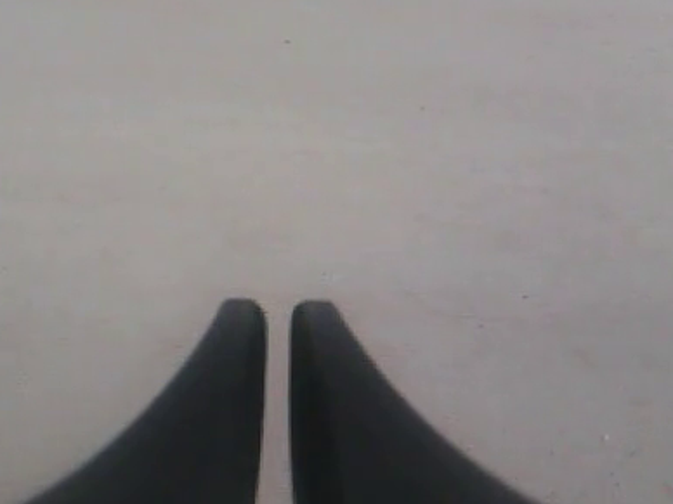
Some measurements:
1. Tell me the distance from the viewpoint to the spot at pixel (89, 212). Use cm.
38.9 cm
2. the spot at pixel (595, 361) further than 50 cm from cam
(yes/no)
No
3. Is the distance from the camera to the spot at pixel (130, 175) greater than the distance to the spot at pixel (444, 6)? (yes/no)
No
4. Find the distance between the spot at pixel (89, 212) and the spot at pixel (89, 312). Use cm.
6.4 cm
5. Measure the spot at pixel (444, 6) to the spot at pixel (467, 203), straight line. Use cm.
22.1 cm
6. Measure how far the spot at pixel (273, 458) and the spot at pixel (130, 175) are from each other. Use cm.
31.3 cm
7. The spot at pixel (89, 312) or the spot at pixel (467, 203), farther from camera?
The spot at pixel (467, 203)
